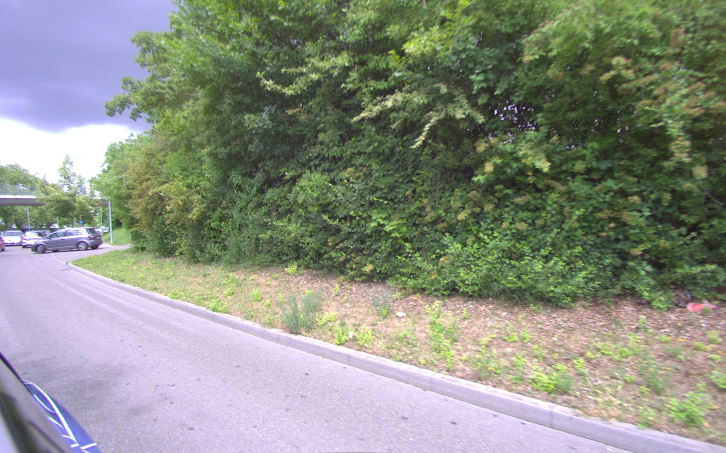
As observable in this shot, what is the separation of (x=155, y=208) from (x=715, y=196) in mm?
13976

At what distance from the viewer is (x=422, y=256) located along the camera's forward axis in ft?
19.1

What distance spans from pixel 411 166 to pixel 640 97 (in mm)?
3010

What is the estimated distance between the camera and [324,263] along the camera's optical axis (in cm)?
794

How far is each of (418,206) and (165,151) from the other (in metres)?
13.7

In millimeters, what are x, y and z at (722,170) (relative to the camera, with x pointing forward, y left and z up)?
(3533, -3419, 500)

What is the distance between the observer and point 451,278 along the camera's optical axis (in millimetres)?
5432

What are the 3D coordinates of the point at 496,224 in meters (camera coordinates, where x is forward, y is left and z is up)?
(5.08, -1.87, 0.01)

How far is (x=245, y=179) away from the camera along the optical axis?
9374mm

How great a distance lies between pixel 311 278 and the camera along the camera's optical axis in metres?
7.52

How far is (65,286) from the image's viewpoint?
10.1 m

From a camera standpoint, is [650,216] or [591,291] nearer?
[650,216]

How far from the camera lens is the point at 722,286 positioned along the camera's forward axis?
3.95m

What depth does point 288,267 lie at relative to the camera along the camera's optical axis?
8232 millimetres

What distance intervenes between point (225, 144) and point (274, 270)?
3512 millimetres

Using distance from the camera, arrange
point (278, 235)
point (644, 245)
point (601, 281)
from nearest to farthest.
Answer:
point (644, 245)
point (601, 281)
point (278, 235)

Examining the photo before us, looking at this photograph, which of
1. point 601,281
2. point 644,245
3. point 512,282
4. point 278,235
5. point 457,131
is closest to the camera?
point 644,245

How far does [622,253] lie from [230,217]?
29.9 feet

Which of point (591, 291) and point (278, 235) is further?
point (278, 235)

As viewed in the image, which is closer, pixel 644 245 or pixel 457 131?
pixel 644 245

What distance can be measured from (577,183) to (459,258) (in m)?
1.78

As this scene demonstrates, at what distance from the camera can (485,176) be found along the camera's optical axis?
526cm

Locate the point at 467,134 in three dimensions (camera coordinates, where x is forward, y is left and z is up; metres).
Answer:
(5.33, -1.56, 1.25)
